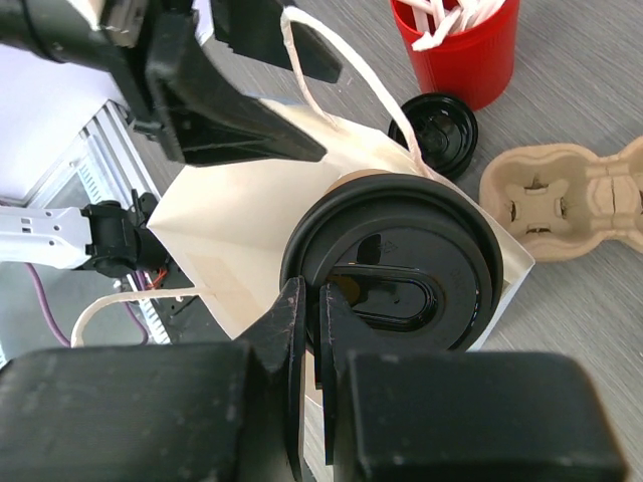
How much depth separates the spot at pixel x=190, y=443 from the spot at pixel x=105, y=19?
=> Around 0.101 m, I think.
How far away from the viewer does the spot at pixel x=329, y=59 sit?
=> The camera is 0.225 m from the spot at pixel x=329, y=59.
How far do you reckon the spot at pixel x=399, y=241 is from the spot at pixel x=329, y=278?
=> I get 0.029 m.
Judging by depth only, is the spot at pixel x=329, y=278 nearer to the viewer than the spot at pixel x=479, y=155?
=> Yes
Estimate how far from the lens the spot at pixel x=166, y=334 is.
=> I'd say 0.589 m.
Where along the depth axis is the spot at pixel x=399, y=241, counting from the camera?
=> About 0.140 m.
